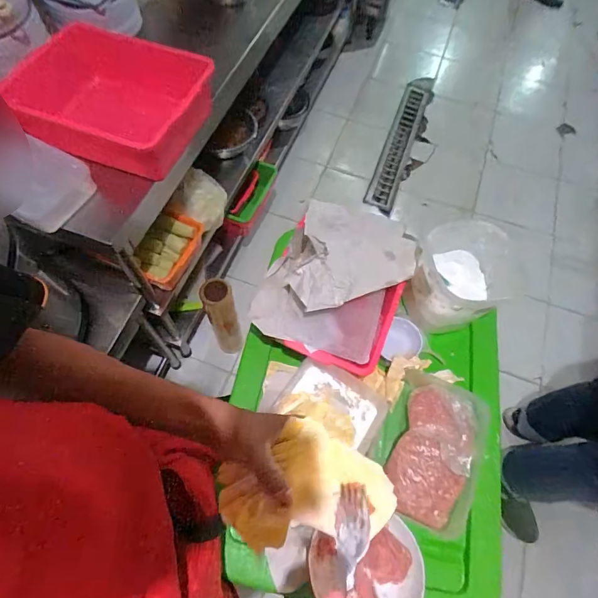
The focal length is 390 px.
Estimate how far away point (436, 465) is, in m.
0.65
